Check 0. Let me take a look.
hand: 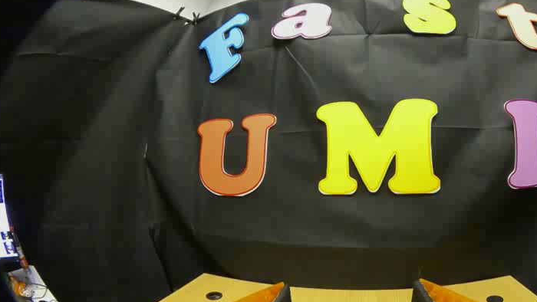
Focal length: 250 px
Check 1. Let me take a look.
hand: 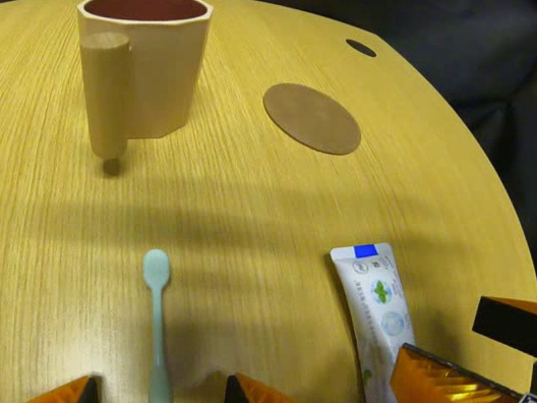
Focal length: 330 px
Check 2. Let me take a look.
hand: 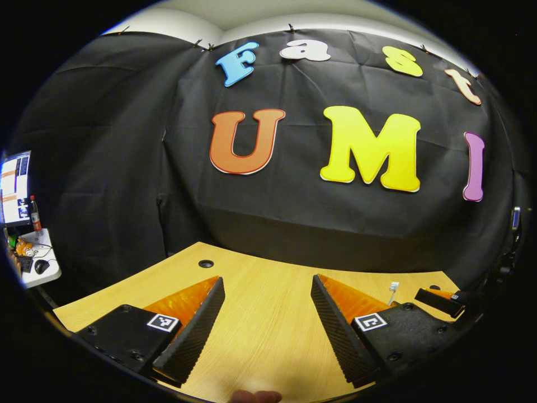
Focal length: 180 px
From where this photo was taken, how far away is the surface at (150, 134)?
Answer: 64.0 centimetres.
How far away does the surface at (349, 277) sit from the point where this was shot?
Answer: 54.0 centimetres.
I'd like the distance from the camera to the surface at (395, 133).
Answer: 50.0 centimetres.
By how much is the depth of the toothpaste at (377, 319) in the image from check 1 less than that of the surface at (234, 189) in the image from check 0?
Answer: 71.2 centimetres.
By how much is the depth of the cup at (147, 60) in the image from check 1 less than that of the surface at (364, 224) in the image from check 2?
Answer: 43.0 centimetres.
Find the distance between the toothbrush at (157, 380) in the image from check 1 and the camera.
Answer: 11.8 centimetres.
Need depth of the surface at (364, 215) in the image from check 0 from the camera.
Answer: 68.7 centimetres.
